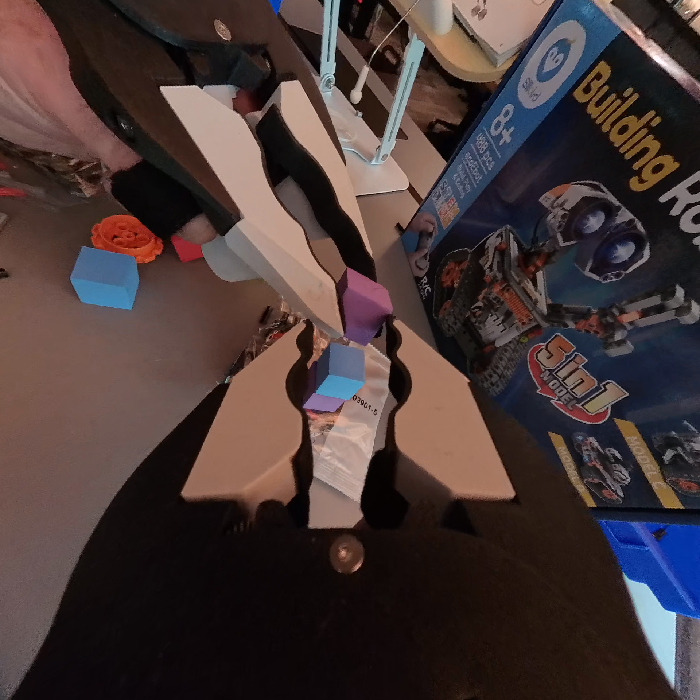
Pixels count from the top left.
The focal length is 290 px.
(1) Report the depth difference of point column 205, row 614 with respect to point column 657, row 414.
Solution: about -4.5 inches
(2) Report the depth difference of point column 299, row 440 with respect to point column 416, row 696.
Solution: about 1.5 inches
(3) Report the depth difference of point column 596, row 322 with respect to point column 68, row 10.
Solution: about 4.2 inches
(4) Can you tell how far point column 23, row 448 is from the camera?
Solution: about 5.7 inches
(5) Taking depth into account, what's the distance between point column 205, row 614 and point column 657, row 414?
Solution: about 8.6 inches
